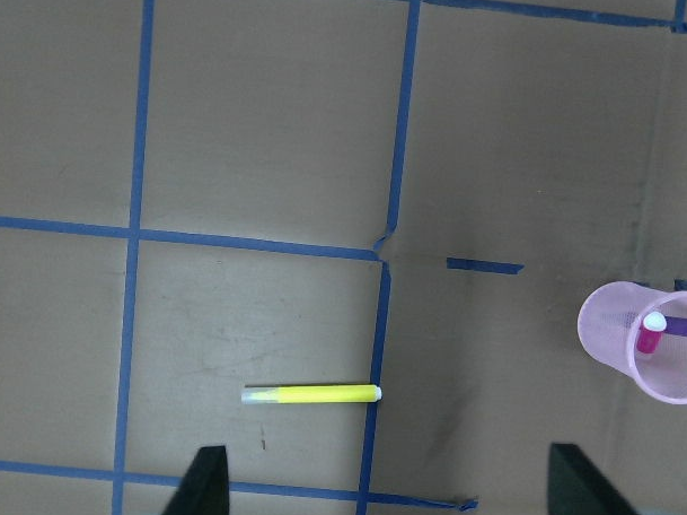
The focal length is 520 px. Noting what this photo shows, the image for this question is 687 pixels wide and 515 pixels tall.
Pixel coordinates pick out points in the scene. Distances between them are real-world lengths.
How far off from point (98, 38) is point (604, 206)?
1.620ft

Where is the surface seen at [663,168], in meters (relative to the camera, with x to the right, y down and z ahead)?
(0.304, -0.084, 0.490)

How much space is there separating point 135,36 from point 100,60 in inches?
1.52

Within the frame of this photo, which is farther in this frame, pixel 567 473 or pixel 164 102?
pixel 164 102

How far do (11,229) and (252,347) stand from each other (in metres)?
0.25

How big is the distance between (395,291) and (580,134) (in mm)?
228

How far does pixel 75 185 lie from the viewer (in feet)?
1.60

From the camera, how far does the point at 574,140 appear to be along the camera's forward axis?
0.49 meters

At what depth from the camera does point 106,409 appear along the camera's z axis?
1.661 feet

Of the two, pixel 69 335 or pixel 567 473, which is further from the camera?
pixel 69 335

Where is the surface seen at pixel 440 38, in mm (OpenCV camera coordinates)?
(89, -201, 479)

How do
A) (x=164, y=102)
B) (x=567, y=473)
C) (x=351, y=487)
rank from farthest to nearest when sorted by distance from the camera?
1. (x=351, y=487)
2. (x=164, y=102)
3. (x=567, y=473)

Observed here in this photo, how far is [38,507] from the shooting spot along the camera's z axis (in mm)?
515

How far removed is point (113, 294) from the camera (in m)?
0.50

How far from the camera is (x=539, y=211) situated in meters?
0.49

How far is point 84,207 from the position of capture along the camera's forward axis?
49.0 cm

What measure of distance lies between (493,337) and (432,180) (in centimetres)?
16.2

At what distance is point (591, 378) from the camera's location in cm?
50.7

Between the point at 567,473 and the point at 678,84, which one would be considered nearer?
the point at 567,473

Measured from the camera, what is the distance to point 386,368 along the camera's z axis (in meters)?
0.50

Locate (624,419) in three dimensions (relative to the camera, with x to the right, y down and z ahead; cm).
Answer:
(27.8, 16.0, 51.0)

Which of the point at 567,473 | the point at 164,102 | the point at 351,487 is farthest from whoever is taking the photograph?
the point at 351,487

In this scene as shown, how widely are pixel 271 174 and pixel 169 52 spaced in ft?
0.47
